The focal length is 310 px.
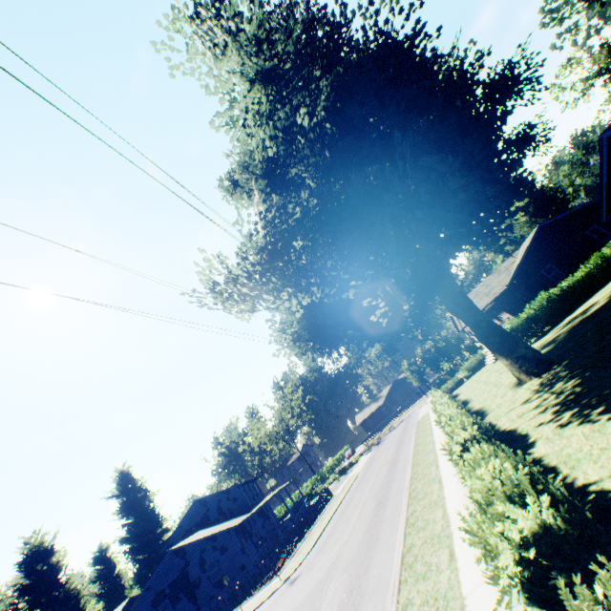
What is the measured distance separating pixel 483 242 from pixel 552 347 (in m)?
11.7

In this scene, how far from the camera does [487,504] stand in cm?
589

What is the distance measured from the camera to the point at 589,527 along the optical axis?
4.58 meters

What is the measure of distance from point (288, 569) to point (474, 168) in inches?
1011

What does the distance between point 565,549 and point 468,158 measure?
13.9 metres

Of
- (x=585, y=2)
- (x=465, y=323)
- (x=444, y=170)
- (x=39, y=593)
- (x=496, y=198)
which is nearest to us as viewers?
(x=444, y=170)

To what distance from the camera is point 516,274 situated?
28859mm

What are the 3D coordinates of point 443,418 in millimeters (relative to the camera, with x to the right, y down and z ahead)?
(8001, 6561, 17719)

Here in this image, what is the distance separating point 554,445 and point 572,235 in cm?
2774

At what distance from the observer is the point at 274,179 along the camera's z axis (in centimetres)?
1220

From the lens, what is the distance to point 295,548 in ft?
80.4

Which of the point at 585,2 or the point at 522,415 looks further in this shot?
the point at 585,2

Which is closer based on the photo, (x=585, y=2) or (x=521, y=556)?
(x=521, y=556)

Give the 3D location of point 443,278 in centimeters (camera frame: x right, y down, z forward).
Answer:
(613, -121, 1357)

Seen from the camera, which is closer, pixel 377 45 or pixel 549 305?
pixel 377 45

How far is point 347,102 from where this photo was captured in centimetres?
1173

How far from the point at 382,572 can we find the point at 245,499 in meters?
35.6

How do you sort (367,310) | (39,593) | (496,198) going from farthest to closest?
(39,593)
(367,310)
(496,198)

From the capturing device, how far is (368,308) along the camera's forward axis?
16344mm

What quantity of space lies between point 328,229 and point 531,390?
12451 mm

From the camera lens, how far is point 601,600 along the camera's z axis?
337 centimetres

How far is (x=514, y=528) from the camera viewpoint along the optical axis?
461 cm

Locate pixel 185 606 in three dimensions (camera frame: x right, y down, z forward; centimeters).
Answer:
(-1090, 2741, 2780)
